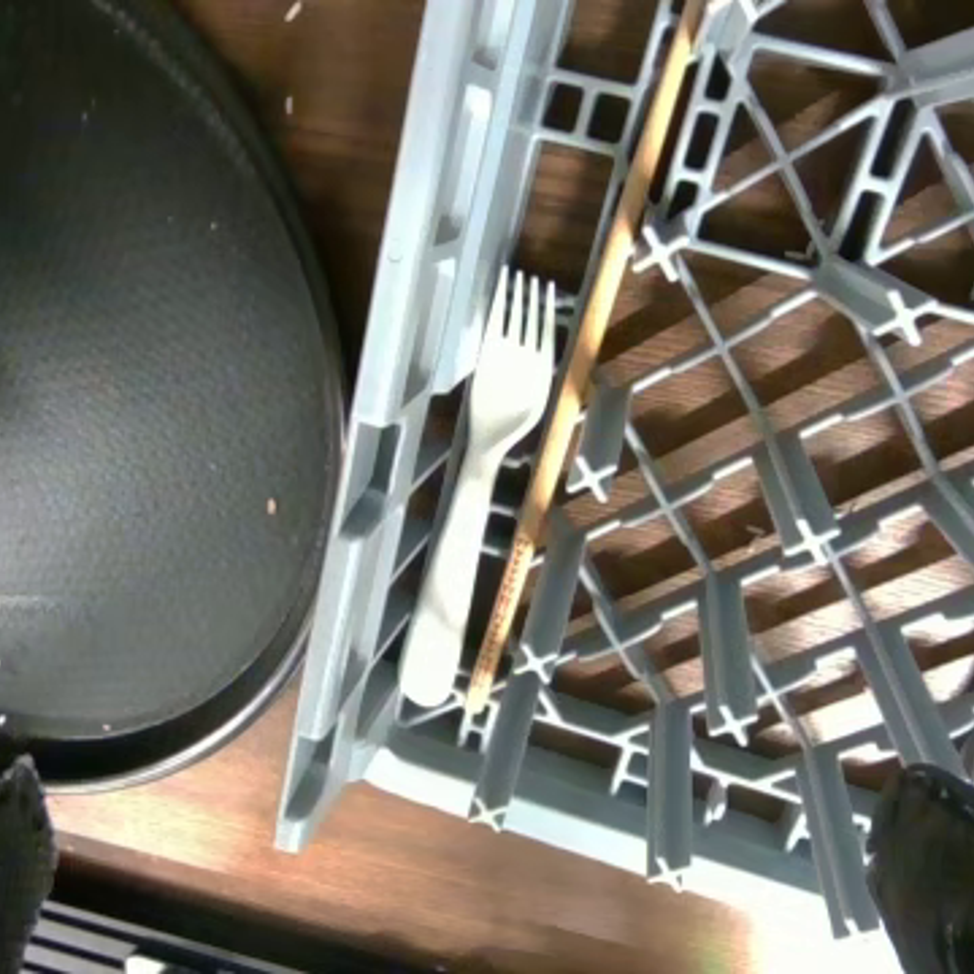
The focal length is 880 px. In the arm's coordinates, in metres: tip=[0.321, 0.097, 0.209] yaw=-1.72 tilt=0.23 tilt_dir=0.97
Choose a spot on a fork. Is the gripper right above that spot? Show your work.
Fork: at (515, 361)
Spot straight below the gripper: (589, 412)
Gap right in the image: about -0.024 m
Gap up in the image: about 0.013 m
Image right, in the arm's axes = (cos(yaw), sin(yaw)) = (cos(-1.72), sin(-1.72)) = (-0.149, -0.989)
Image up, in the arm's axes = (-sin(yaw), cos(yaw)) = (0.989, -0.149)
Move = gap right * image right + gap up * image up = -0.024 * (-0.149, -0.989) + 0.013 * (0.989, -0.149) = (0.016, 0.022) m
New position = tip + move = (0.321, 0.097) + (0.016, 0.022) = (0.337, 0.119) m
Distance to move = sqrt(0.016^2 + 0.022^2) = 0.027 m
Lined up (within 0.02 m)? 0.027 >= 0.02, so no
